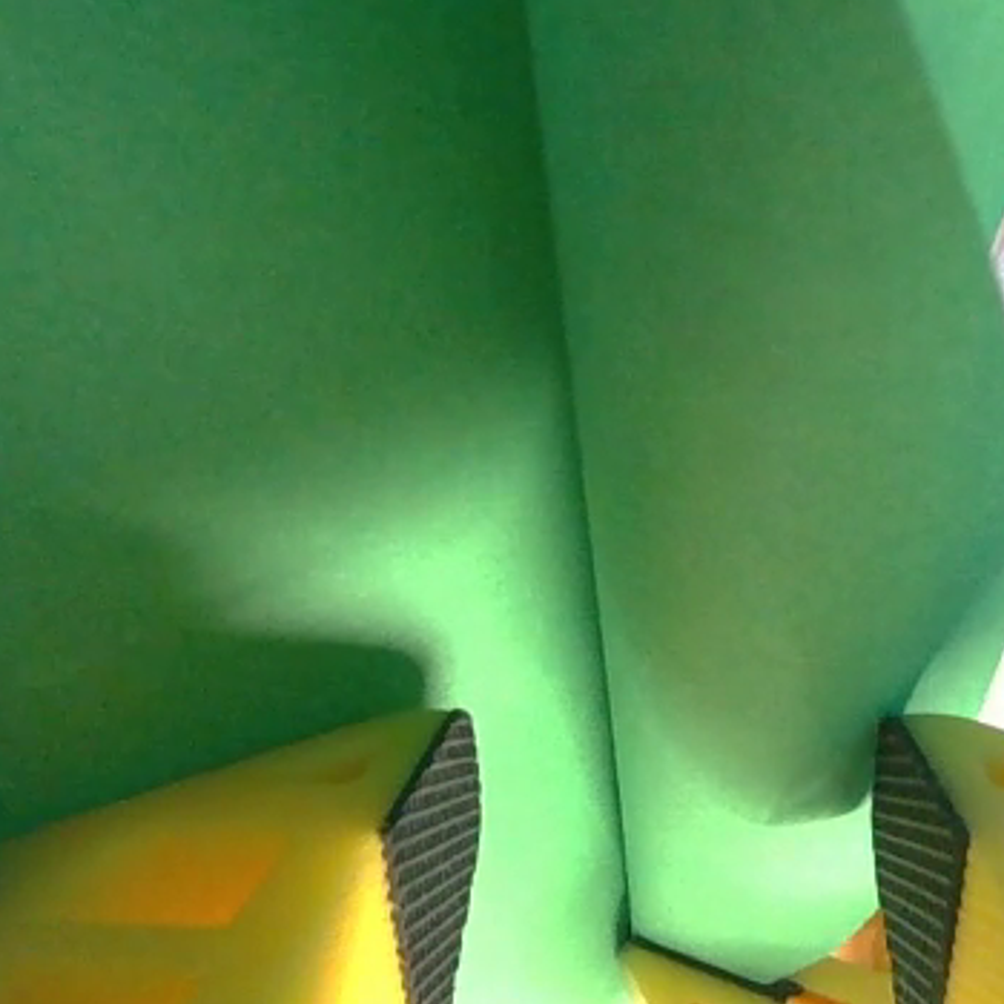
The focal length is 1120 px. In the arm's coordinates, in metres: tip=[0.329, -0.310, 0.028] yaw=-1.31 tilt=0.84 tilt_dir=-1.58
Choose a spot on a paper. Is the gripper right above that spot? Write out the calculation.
Paper: pixel (256, 101)
Where the gripper would land: (540, 652)
Offset right in the picture ≈ -0.013 m
Offset up in the picture ≈ 0.059 m
Picture right, in the arm's axes = (cos(yaw), sin(yaw)) = (cos(-1.31), sin(-1.31)) = (0.258, -0.966)
Picture up, in the arm's axes = (-sin(yaw), cos(yaw)) = (0.966, 0.258)
Move = offset right · picture right + offset up · picture up = -0.013 · (0.258, -0.966) + 0.059 · (0.966, 0.258) = (0.054, 0.028) m
Goal = tip + move = (0.329, -0.310) + (0.054, 0.028) = (0.383, -0.282) m
Distance to move = √(0.054² + 0.028²) = 0.061 m
Lined up (within 0.02 m)? 0.061 ≥ 0.02, so no
